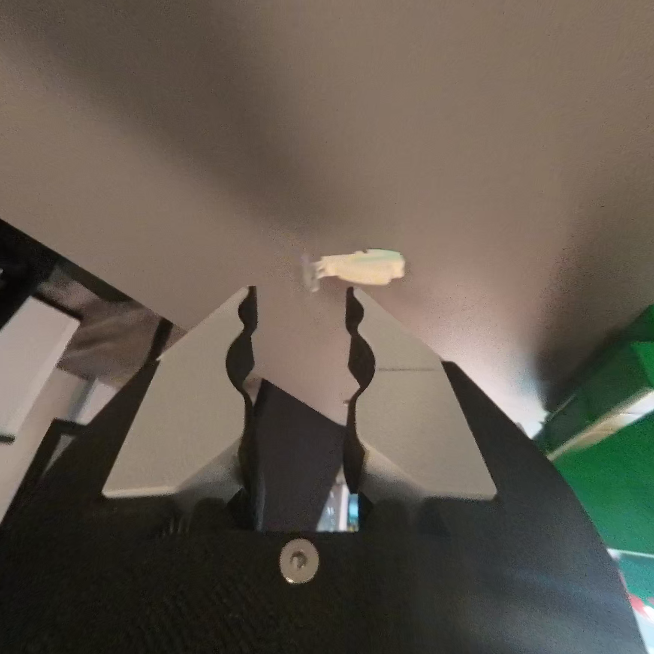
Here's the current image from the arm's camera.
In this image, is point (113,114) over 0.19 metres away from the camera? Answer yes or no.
no
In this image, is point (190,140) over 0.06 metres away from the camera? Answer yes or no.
yes
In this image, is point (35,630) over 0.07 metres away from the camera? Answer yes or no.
no
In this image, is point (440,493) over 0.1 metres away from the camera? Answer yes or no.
no
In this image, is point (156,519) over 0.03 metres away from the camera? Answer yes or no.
yes
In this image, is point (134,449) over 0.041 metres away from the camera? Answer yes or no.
yes
